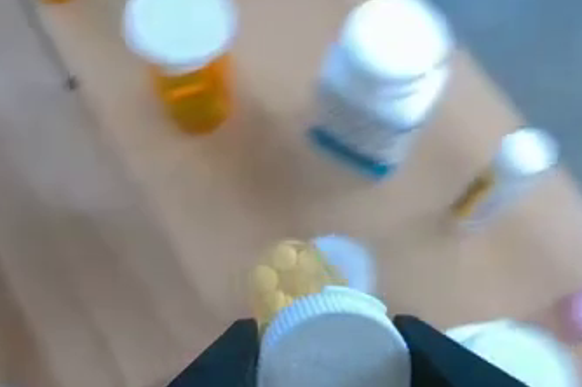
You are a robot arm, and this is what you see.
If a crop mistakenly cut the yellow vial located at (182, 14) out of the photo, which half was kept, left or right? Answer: right
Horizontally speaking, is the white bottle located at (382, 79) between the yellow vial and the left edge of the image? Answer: no
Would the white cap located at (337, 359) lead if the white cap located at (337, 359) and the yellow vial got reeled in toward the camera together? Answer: yes
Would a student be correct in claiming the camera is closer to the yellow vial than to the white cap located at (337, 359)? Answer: no
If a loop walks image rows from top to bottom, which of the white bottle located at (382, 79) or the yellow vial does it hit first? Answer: the yellow vial
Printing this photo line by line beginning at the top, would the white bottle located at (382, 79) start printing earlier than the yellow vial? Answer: no
